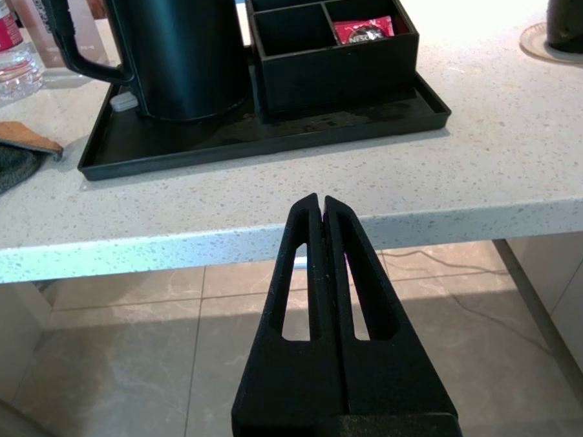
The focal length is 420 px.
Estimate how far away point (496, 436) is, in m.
1.008
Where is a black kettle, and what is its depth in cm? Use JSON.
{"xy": [182, 70], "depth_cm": 42.3}
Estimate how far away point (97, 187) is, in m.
0.391
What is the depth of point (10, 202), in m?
0.386
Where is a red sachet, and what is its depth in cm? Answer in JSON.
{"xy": [354, 30], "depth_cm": 47.6}
